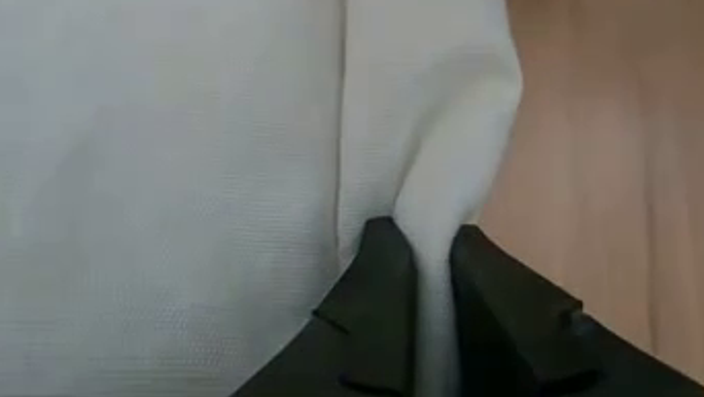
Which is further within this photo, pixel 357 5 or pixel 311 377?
pixel 357 5

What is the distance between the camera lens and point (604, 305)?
0.411 ft

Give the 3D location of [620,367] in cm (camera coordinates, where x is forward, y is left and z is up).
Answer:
(6.3, -2.5, -1.6)

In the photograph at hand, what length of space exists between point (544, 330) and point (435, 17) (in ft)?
0.217

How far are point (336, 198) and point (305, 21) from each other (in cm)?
3.3

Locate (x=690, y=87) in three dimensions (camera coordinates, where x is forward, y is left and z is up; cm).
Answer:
(15.2, -7.9, 2.6)

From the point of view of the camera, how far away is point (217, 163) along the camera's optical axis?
0.358ft

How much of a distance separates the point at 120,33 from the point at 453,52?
5.6 centimetres

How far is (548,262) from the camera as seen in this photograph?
12.1cm

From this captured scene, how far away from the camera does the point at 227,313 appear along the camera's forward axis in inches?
4.21

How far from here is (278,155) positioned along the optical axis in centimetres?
11.3

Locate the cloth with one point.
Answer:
[429,266]

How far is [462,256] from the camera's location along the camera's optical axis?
0.093m

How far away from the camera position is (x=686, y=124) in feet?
0.488

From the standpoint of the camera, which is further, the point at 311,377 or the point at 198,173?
the point at 198,173

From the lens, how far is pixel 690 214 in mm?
143

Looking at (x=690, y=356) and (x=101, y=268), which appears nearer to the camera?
(x=101, y=268)
